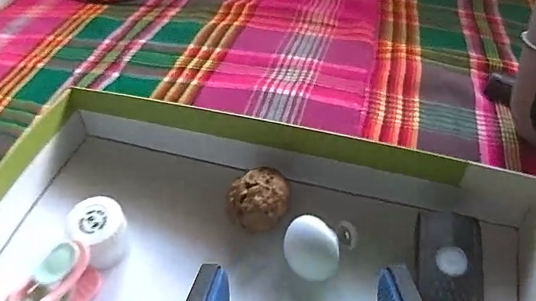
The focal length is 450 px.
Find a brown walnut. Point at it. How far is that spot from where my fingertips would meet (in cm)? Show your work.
Where the fingertips would meet: pixel (302, 287), depth: about 12.9 cm
Brown walnut: pixel (259, 197), depth: about 18.0 cm
Ahead = object depth - fingertip depth = 18.0 - 12.9 = 5.1 cm
Right of the fingertips: about -1.7 cm
Down from the fingertips: about -2.3 cm
Straight-line distance = sqrt(ahead^2 + right^2 + down^2) = sqrt(5.1^2 + (-1.7)^2 + (-2.3)^2) = 5.8 cm
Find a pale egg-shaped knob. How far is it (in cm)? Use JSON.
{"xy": [311, 248], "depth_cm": 17.0}
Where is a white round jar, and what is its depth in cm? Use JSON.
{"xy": [99, 230], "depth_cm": 17.3}
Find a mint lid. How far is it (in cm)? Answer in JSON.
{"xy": [52, 295], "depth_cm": 15.0}
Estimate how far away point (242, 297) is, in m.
0.174
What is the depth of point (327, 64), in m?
0.287
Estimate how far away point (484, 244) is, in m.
0.189
